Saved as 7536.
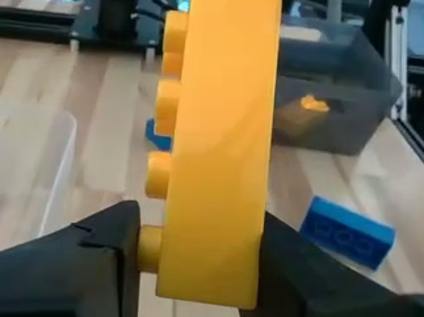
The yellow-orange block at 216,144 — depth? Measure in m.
0.087
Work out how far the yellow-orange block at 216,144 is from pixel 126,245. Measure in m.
0.027
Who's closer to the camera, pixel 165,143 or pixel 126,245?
pixel 126,245
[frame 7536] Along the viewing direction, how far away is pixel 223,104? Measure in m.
0.088
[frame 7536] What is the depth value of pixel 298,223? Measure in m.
0.386
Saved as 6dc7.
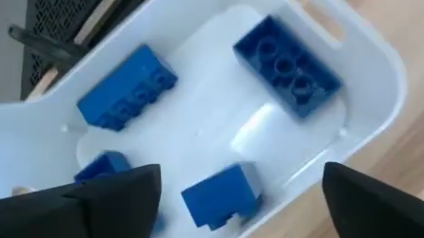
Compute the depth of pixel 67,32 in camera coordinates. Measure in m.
0.249
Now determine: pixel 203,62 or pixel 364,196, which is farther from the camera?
pixel 203,62
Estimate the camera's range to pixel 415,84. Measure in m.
0.192
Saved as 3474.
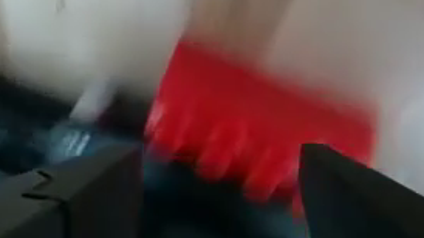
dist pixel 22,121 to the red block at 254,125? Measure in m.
0.101
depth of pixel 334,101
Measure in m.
0.151
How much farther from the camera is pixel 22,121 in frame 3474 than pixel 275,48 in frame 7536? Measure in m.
0.101
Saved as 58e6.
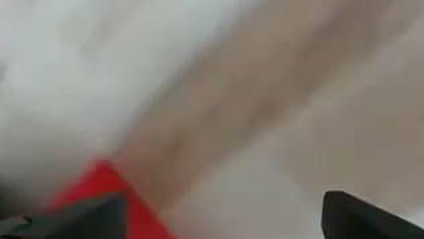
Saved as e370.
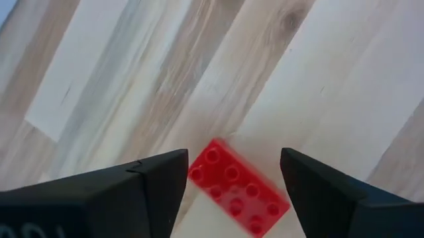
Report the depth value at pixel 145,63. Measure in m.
0.171
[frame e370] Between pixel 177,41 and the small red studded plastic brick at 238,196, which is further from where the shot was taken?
pixel 177,41
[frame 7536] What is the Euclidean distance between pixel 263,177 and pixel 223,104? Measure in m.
0.017
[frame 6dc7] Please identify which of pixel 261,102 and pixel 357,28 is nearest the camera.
pixel 357,28
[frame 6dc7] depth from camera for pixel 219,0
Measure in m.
0.215
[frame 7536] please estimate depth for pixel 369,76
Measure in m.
0.528
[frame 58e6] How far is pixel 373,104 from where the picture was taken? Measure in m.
0.115
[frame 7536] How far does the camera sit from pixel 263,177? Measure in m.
0.088
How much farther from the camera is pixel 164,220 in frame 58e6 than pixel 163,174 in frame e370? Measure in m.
0.058
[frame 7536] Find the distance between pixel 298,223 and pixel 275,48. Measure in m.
0.311
